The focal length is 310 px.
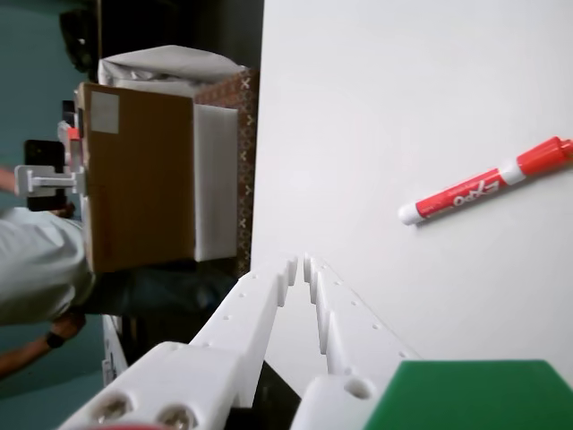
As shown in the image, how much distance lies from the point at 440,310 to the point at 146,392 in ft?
0.87

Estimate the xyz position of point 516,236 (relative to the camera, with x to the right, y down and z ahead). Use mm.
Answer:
(164, 12, 221)

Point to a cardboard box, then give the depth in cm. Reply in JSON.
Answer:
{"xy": [142, 175], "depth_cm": 82.1}

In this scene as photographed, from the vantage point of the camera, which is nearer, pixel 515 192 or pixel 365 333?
pixel 365 333

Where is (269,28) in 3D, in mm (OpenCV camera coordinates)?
(-23, -283, 461)

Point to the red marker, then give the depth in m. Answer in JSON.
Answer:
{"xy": [483, 182], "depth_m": 0.227}

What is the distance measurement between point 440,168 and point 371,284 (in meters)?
0.14

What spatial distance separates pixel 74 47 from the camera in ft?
7.47

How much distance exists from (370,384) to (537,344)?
0.22 meters

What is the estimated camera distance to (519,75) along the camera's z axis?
0.699 ft

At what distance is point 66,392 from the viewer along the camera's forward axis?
330.0 cm

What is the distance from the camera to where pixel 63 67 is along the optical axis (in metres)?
2.85

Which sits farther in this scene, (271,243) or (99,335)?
(99,335)

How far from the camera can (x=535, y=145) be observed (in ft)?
0.69

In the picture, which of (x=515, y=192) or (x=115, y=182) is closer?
(x=515, y=192)

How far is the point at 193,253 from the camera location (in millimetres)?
943

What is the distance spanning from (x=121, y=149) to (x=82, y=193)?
0.14 metres

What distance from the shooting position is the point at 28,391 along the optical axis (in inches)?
126.46

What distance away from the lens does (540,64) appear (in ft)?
0.66
